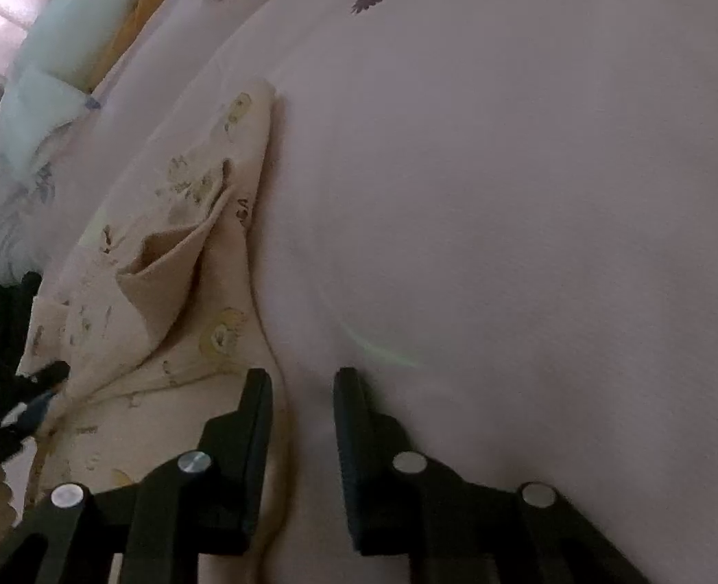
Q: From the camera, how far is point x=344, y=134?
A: approximately 0.167 metres
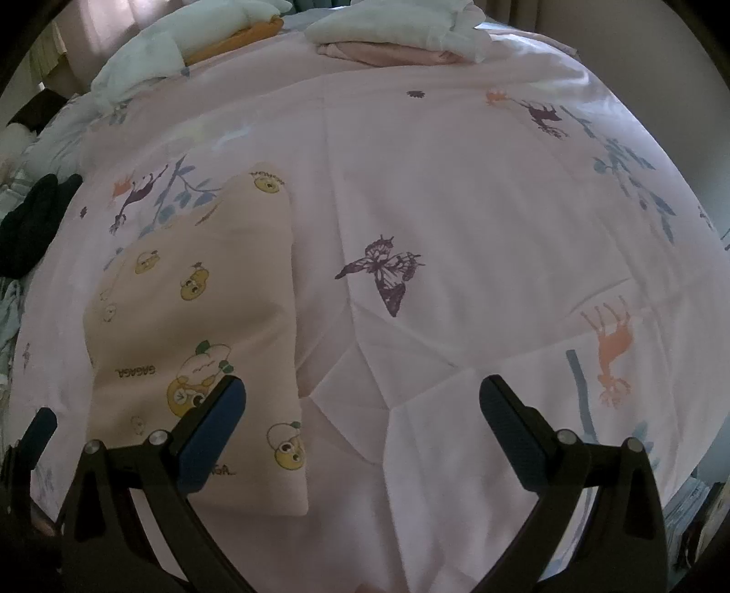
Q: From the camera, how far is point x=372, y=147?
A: approximately 0.260 metres
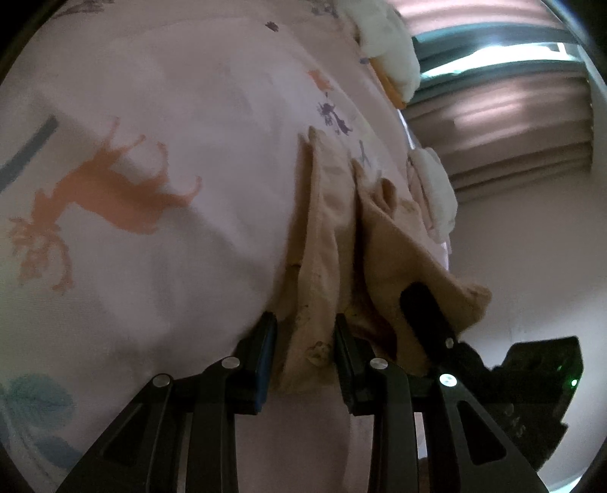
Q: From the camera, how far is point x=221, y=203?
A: approximately 0.107 metres
